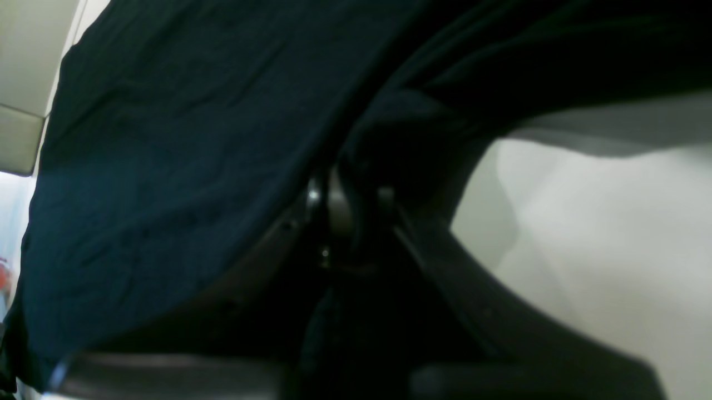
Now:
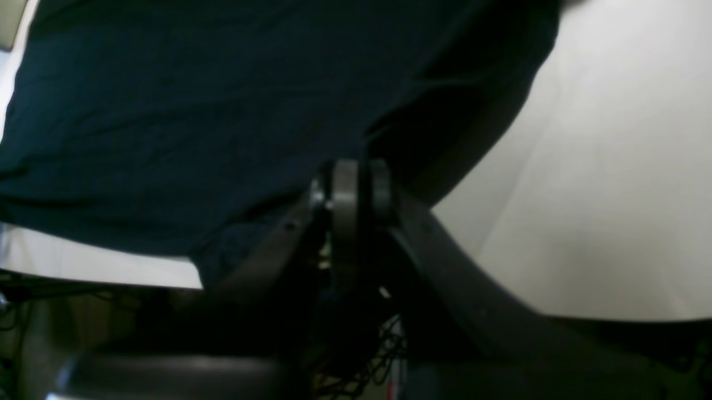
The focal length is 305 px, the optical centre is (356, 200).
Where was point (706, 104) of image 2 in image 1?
out of view
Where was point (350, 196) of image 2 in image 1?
moved
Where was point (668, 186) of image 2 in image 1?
out of view
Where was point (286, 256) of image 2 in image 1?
on the gripper
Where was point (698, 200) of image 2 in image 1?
out of view
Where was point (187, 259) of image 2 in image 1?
out of view
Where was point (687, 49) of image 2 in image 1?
out of view
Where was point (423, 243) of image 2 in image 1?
on the gripper
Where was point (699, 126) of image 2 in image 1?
out of view
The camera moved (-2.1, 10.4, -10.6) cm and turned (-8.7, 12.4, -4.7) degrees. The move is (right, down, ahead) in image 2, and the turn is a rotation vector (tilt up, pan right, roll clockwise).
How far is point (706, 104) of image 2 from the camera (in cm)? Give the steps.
In image 1: out of view, so can't triangulate
Depth: about 15.5 cm
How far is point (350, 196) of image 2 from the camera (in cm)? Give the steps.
In image 1: it moved, so can't triangulate
Depth: about 9.2 cm
